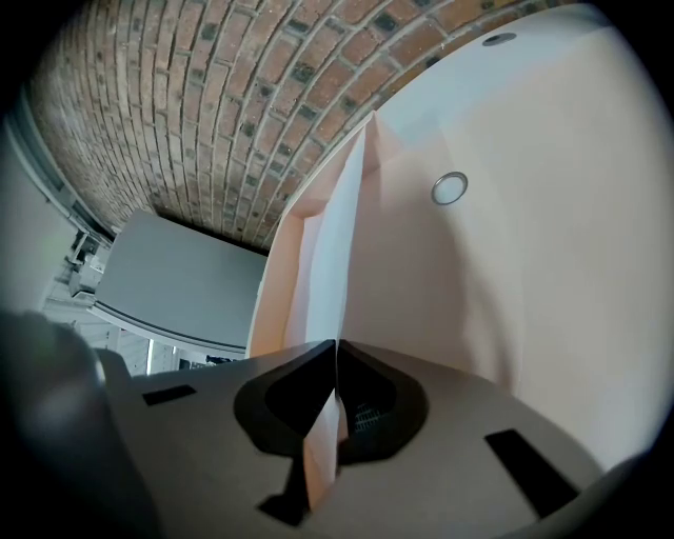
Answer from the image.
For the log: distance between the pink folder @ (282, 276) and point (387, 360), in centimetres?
18.8 centimetres

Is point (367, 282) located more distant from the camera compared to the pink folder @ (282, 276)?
no

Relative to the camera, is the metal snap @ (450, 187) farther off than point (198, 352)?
no

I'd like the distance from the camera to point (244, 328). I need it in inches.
26.9 inches

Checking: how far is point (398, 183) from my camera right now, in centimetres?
14.0 centimetres

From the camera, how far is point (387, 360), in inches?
3.1 inches

